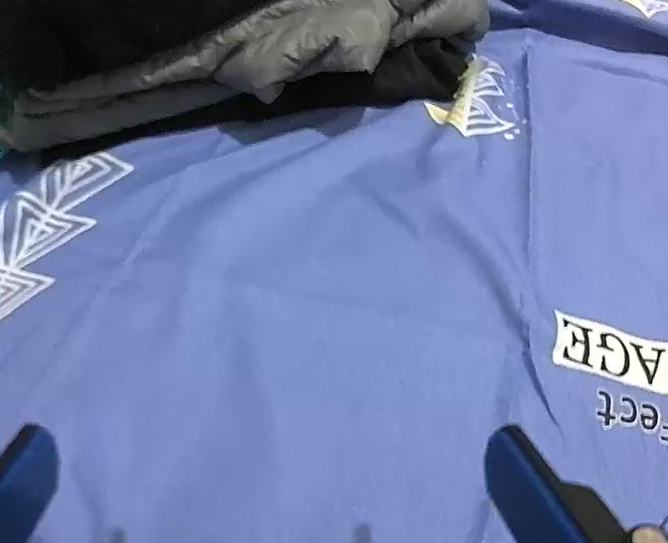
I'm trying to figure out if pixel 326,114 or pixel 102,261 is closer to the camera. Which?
pixel 102,261

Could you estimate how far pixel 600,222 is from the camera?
roughly 32.2 centimetres

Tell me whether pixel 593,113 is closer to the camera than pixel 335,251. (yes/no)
no

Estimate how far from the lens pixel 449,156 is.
roughly 36.1 centimetres

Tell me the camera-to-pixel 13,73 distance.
roughly 31.0 centimetres

